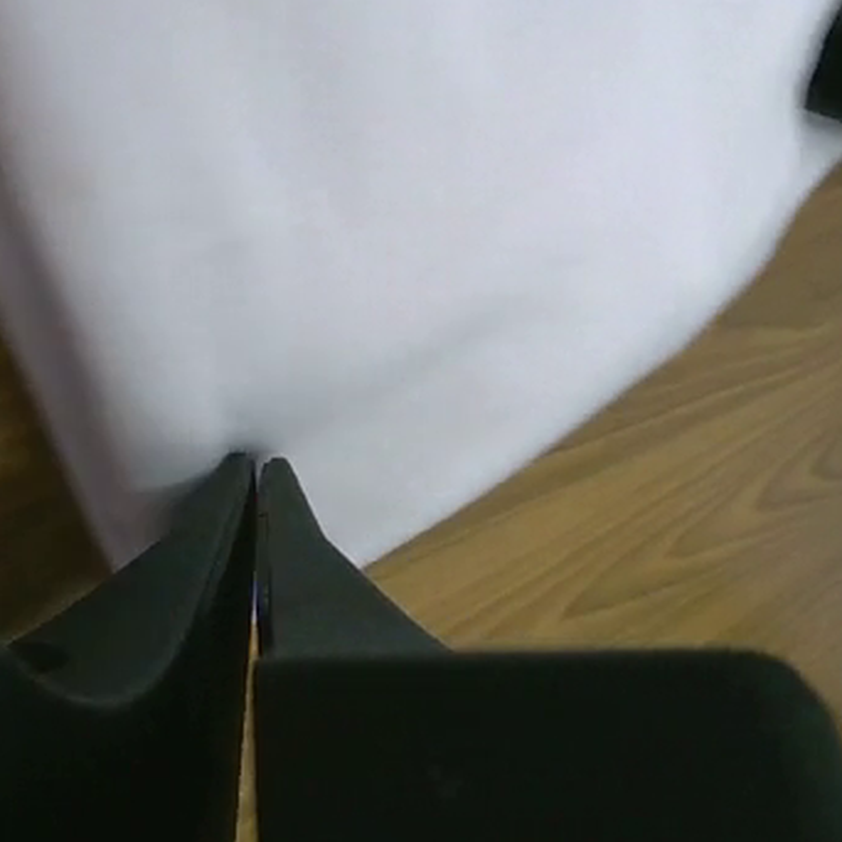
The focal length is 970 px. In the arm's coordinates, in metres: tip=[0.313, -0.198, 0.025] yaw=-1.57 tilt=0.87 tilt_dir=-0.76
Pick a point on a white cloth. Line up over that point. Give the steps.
White cloth: at (345, 97)
Where the gripper would land: (223, 462)
Gap right in the image ≈ 0.021 m
Gap up in the image ≈ 0.056 m
Image right, in the arm's axes = (cos(yaw), sin(yaw)) = (cos(-1.57), sin(-1.57)) = (0.001, -1.000)
Image up, in the arm's axes = (-sin(yaw), cos(yaw)) = (1.000, 0.001)
Move = gap right × image right + gap up × image up = 0.021 × (0.001, -1.000) + 0.056 × (1.000, 0.001) = (0.056, -0.021) m
New position = tip + move = (0.313, -0.198) + (0.056, -0.021) = (0.369, -0.219) m
Length of the move = √(0.056² + (-0.021)²) = 0.060 m
Lined up already (within 0.02 m)? 0.060 ≥ 0.02, so no
